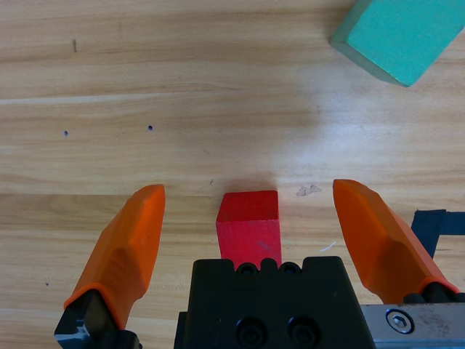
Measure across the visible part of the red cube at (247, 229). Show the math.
Actual span ≈ 4.0 cm
Edges: (217, 231), (280, 227)
Span in pixels = √((280 − 217)² + (231 − 227)²) = 63 px
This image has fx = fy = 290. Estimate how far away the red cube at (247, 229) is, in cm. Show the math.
Distance from the camera = focal length × actual span / span in pixels = 290 × 4.0 / 63 = 18.4 cm
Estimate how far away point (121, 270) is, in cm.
9.2
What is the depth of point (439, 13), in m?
0.123
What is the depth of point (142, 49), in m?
0.183
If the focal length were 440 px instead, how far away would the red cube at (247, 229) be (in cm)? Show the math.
Distance from the camera = focal length × actual span / span in pixels = 440 × 4.0 / 63 = 27.9 cm
